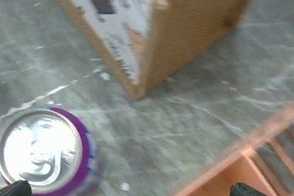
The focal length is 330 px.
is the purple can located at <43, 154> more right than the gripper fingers Nope.
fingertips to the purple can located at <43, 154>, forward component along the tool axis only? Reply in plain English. The approach depth from the fingertips to the purple can located at <43, 154> is about 1.9in.
